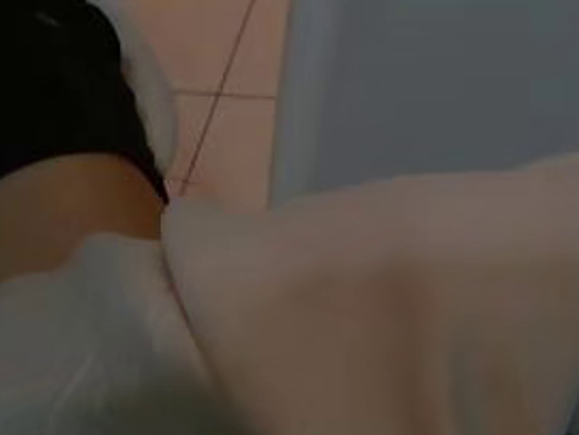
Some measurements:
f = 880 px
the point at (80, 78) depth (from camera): 489 millimeters
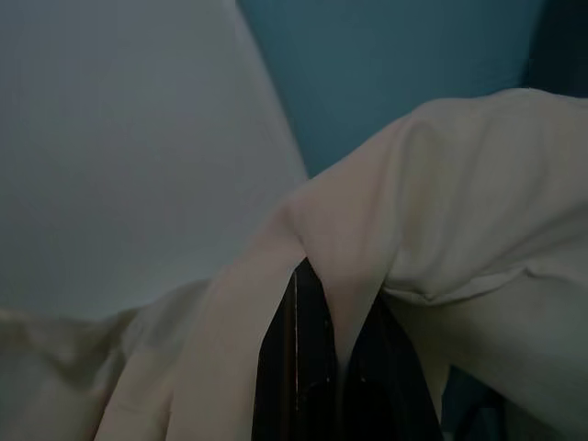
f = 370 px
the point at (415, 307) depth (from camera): 88 millimeters
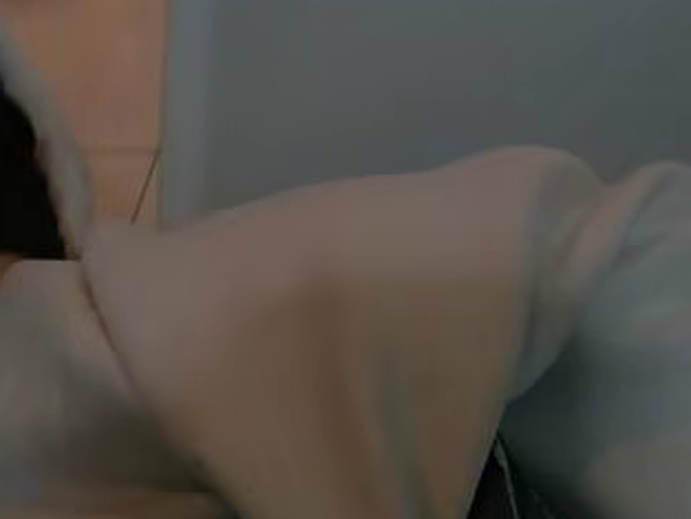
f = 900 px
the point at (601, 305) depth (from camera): 102 millimeters
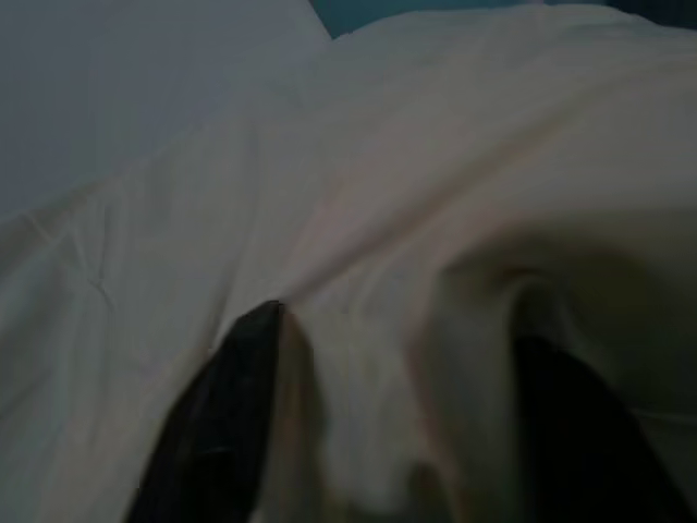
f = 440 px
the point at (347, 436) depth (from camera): 90 millimeters
